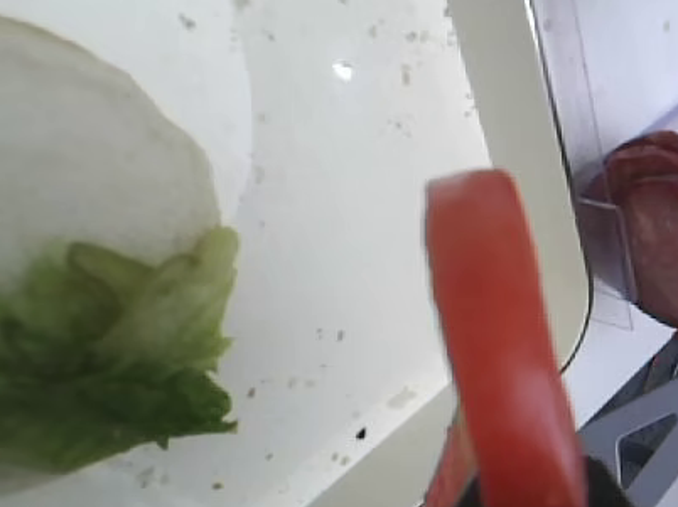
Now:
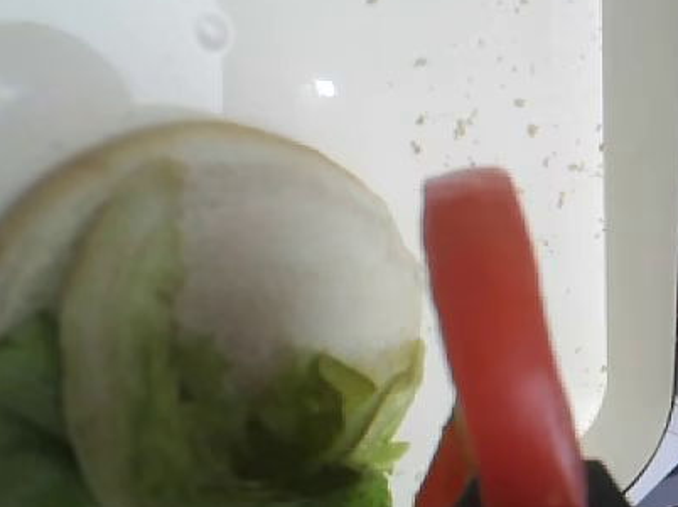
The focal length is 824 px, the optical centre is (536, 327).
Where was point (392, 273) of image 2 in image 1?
[160, 153]
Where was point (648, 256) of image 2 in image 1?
[524, 129]
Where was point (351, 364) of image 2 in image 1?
[132, 255]
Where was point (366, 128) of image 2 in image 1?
[114, 3]
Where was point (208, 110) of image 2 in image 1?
out of view
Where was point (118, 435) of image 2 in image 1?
out of view
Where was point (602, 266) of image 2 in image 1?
[484, 148]
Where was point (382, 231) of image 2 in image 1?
[132, 106]
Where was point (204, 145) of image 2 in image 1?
out of view
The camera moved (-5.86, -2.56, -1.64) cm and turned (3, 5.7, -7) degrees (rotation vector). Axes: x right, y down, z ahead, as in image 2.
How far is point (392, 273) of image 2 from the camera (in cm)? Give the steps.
Match in image 1: (160, 153)
Lens distortion: small
With the camera's turn undone = (160, 153) rotated by (-3, -5.7, 7) degrees = (84, 139)
Disparity in x = 84 − 392 = -308 px
Pixels from centre = 84 − 536 = -452 px
Depth = (focal length × move right − pixels from centre × move ahead) ÷ disparity = (824 × (-5.86) − (-452) × (-1.64)) ÷ (-308) = (-4828.64 − 741.28) ÷ (-308) = -5569.92 ÷ (-308) = 18.1 cm
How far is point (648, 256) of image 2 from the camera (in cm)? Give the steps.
Match in image 1: (524, 129)
Lens distortion: small
With the camera's turn undone = (524, 129) rotated by (-3, -5.7, 7) degrees = (464, 168)
Disparity in x = 464 − 648 = -184 px
Pixels from centre = 464 − 536 = -72 px
Depth = (focal length × move right − pixels from centre × move ahead) ÷ disparity = (824 × (-5.86) − (-72) × (-1.64)) ÷ (-184) = (-4828.64 − 118.08) ÷ (-184) = -4946.72 ÷ (-184) = 26.9 cm
